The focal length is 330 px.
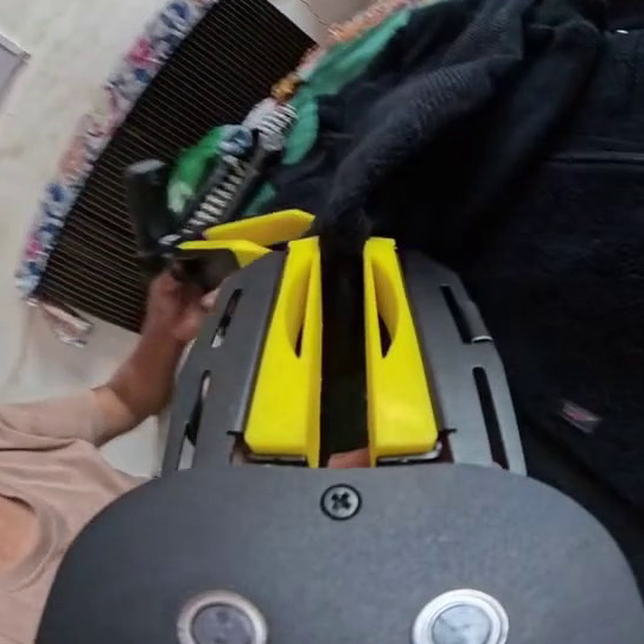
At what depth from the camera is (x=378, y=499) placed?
51 mm

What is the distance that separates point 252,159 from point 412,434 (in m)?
0.788

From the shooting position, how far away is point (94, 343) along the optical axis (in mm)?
1242

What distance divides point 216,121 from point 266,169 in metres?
0.557

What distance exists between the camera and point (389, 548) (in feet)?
0.151

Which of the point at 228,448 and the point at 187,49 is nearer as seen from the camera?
the point at 228,448

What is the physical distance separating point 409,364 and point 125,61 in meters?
1.359

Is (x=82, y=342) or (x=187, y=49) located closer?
(x=187, y=49)

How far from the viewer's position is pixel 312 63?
2.839ft

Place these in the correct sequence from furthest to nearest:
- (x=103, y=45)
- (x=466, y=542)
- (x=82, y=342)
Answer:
1. (x=82, y=342)
2. (x=103, y=45)
3. (x=466, y=542)

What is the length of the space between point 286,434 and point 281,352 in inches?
0.82

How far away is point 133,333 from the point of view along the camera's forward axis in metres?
1.326

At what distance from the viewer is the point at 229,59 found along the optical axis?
37.48 inches

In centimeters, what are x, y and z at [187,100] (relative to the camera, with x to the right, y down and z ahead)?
(-50.6, -76.8, 97.1)

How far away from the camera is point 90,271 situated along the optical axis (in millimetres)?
1122

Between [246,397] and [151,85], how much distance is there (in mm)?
1296

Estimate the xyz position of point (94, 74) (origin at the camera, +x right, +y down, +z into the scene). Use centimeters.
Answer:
(-89.6, -86.4, 85.5)

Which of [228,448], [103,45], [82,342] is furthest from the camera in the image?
[82,342]

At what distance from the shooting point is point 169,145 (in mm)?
1027

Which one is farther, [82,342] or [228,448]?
[82,342]

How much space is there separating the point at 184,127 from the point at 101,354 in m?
0.981

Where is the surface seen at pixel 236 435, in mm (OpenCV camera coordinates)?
(-18, 24, 69)

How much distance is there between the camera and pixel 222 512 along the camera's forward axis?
2.02 inches
